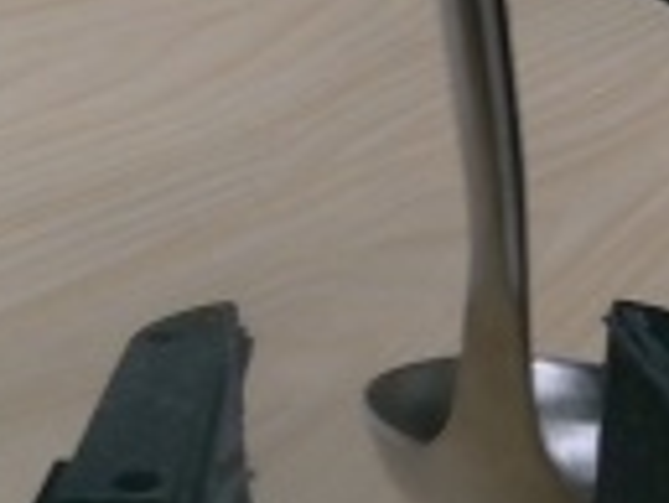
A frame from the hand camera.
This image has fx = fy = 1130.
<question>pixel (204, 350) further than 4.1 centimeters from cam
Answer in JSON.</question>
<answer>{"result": true}</answer>
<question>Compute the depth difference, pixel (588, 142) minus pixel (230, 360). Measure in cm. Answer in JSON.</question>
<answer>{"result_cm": 28.3}</answer>
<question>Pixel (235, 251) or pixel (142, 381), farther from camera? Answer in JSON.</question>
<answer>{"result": "pixel (235, 251)"}</answer>
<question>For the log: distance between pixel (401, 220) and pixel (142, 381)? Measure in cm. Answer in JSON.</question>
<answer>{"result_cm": 23.1}</answer>
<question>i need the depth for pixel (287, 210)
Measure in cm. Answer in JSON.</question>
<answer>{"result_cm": 30.8}</answer>
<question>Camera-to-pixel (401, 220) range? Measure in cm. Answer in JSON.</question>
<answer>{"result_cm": 31.7}</answer>
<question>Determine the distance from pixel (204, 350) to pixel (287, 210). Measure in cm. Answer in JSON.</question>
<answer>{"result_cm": 21.4}</answer>
